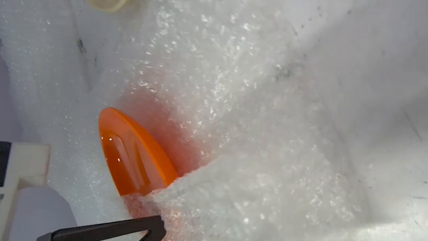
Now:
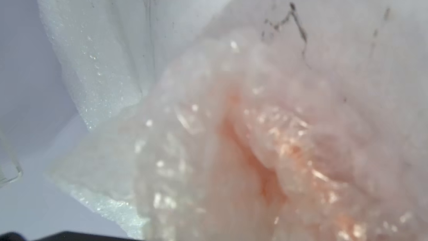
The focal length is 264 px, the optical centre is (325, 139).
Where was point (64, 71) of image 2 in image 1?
[26, 130]
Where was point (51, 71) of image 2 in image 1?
[14, 131]
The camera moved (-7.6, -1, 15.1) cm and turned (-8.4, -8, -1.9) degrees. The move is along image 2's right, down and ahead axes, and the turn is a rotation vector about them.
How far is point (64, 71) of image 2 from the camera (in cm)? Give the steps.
Same point in image 1: (26, 130)
Lens distortion: small, but non-square pixels can throw off triangulation
Depth ≈ 47.2 cm
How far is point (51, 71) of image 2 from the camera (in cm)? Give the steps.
Same point in image 1: (14, 131)
Lens distortion: small, but non-square pixels can throw off triangulation
Depth ≈ 46.4 cm
